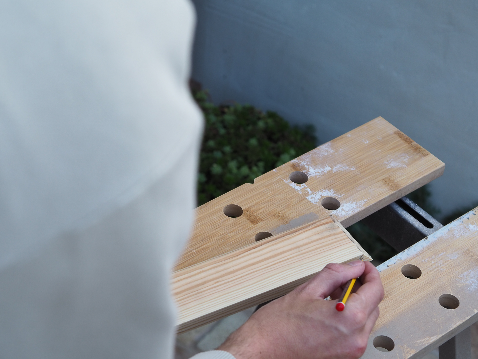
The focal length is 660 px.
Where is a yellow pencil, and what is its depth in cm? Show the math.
Pixel: (345, 294)
Edges: (338, 310), (353, 278)
Span in the image = √((353 - 338)² + (310 - 278)²) = 35 px
Actual span ≈ 3.5 cm
Distance = focal length × actual span / span in the image = 660 × 3.5 / 35 = 66.0 cm
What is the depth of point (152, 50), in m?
0.419
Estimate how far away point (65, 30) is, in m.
0.407
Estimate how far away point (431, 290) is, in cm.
72.5
